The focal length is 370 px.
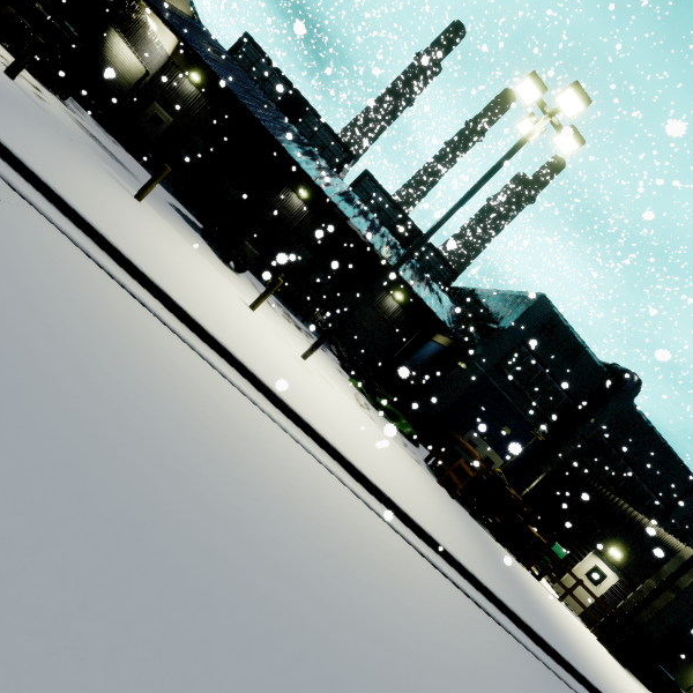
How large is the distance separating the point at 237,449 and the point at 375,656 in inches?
94.1

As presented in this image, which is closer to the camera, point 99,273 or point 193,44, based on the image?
point 99,273

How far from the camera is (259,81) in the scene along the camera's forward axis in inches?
1001

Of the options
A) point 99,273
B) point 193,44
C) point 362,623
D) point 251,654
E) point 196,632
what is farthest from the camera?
point 193,44

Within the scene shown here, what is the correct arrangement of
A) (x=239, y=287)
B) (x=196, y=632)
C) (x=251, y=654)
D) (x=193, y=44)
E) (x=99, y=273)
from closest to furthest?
(x=196, y=632)
(x=251, y=654)
(x=99, y=273)
(x=239, y=287)
(x=193, y=44)

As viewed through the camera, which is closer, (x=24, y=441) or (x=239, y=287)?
(x=24, y=441)

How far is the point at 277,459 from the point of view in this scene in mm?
4945

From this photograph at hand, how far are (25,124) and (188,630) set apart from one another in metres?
8.90

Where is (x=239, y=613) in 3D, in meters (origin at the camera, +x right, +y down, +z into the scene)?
(-0.74, 1.85, 2.59)

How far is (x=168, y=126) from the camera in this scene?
886 inches

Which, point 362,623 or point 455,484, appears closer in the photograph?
point 362,623

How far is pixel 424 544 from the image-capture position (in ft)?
22.9

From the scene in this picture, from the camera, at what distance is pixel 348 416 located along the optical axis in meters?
9.51

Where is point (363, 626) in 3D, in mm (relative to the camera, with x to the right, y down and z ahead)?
(157, 2703, 3636)

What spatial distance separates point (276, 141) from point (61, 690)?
791 inches

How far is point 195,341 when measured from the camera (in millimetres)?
5643

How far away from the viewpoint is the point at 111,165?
11.2 metres

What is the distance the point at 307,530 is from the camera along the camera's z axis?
4155 millimetres

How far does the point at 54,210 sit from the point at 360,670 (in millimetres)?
6636

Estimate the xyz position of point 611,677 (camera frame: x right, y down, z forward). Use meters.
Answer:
(7.34, 9.17, 10.63)

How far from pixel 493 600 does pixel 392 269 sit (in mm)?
8001

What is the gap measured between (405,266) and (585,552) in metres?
16.8

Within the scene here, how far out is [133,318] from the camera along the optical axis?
187 inches
